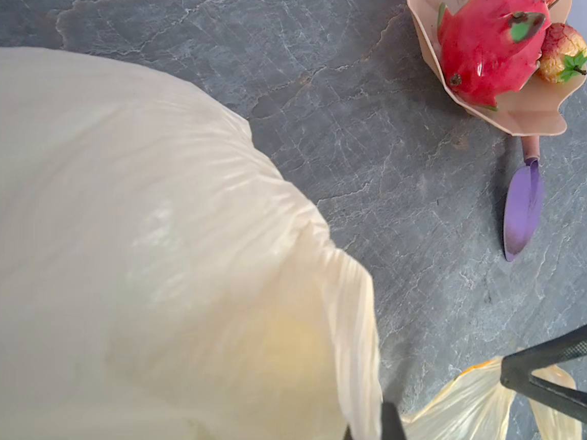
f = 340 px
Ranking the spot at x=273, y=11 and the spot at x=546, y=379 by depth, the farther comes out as the spot at x=273, y=11.
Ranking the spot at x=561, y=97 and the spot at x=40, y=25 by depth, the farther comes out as the spot at x=561, y=97.
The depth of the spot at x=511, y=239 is 342 mm.
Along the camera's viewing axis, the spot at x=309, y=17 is 323 mm out.
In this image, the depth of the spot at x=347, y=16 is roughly 336 mm.
